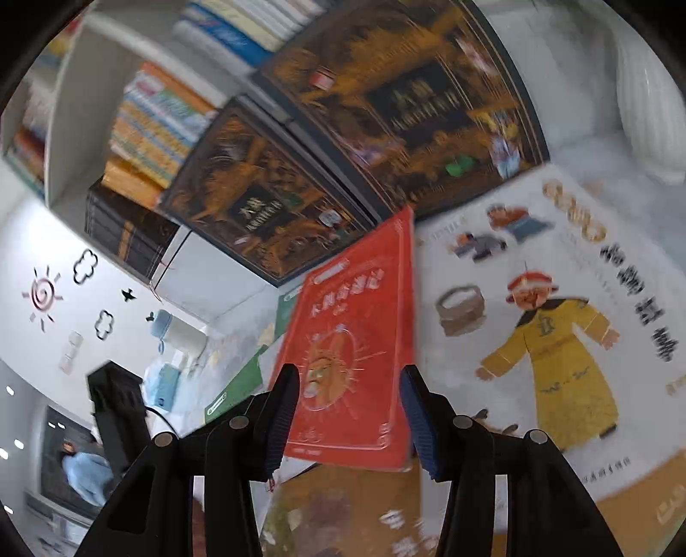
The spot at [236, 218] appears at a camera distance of 0.306 m.
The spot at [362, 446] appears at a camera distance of 0.140 m.
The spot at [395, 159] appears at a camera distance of 0.218 m.
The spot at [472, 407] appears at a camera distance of 0.117 m.
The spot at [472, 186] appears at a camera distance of 0.219 m.
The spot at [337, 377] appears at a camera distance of 0.191 m.
